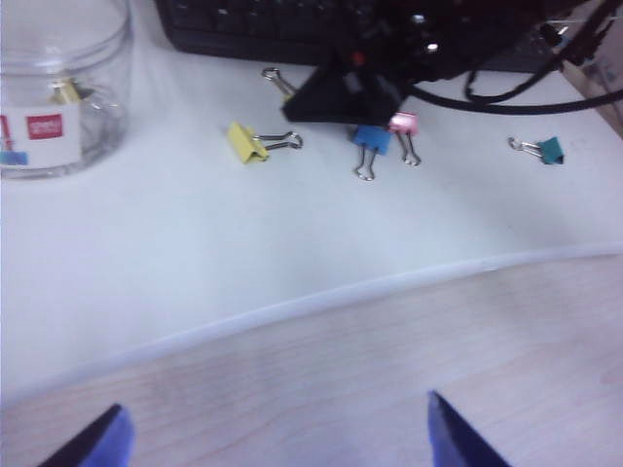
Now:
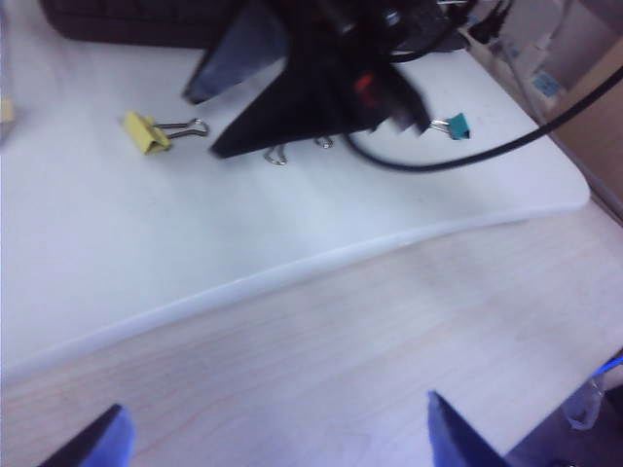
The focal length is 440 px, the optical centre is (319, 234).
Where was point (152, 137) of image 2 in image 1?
[252, 148]
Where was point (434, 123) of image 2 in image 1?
[525, 145]
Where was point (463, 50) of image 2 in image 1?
[557, 71]
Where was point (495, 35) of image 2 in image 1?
[590, 57]
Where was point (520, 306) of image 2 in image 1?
[607, 347]
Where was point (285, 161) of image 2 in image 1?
[373, 176]
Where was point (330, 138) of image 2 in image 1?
[418, 156]
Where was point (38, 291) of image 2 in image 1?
[147, 287]
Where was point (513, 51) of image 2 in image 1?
[609, 74]
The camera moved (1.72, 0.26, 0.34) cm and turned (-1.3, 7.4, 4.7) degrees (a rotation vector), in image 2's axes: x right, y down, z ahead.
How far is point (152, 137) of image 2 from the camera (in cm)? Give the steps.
In image 1: (252, 148)
Lens distortion: small
Without the rotation = (252, 148) rotated by (1.3, -7.4, -4.7) degrees = (184, 143)
Shift in x = 184 - 152 = 32 px
Pixels from centre = 184 - 319 = -135 px
Depth = (focal length · move right - pixels from centre · move ahead) / shift = (440 · 1.72 - (-135) · 0.34) / 32 = (756.8 - (-45.9)) / 32 = 802.7 / 32 = 25.1 cm
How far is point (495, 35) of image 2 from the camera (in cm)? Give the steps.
In image 1: (590, 57)
Lens distortion: small
Without the rotation = (590, 57) rotated by (1.3, -7.4, -4.7) degrees = (505, 39)
Shift in x = 505 - 495 = 10 px
Pixels from centre = 505 - 319 = 186 px
Depth = (focal length · move right - pixels from centre · move ahead) / shift = (440 · 1.72 - 186 · 0.34) / 10 = (756.8 - 63.24) / 10 = 693.56 / 10 = 69.4 cm
